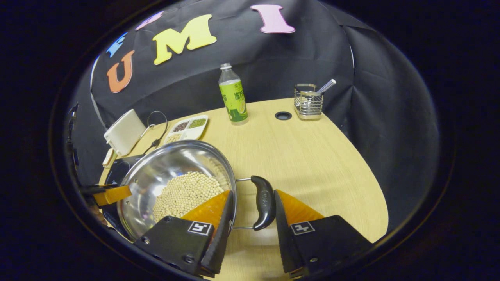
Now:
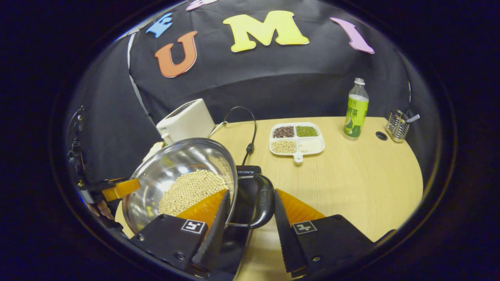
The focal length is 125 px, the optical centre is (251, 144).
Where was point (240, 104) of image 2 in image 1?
[164, 107]
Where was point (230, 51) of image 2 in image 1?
[153, 64]
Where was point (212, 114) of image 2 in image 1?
[143, 119]
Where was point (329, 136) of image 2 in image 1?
[217, 124]
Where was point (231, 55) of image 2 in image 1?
[155, 67]
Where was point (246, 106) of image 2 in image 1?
[168, 108]
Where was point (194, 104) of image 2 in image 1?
[126, 115]
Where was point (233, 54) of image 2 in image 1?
[156, 66]
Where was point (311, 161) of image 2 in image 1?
hidden
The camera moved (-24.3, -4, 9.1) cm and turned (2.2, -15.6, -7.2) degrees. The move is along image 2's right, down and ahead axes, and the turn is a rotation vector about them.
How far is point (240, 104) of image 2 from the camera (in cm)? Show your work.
Match in image 1: (164, 107)
Lens distortion: too large to triangulate
Depth by eye ≈ 59.7 cm
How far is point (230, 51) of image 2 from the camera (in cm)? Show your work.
Match in image 1: (153, 64)
Lens distortion: too large to triangulate
Depth by eye ≈ 42.1 cm
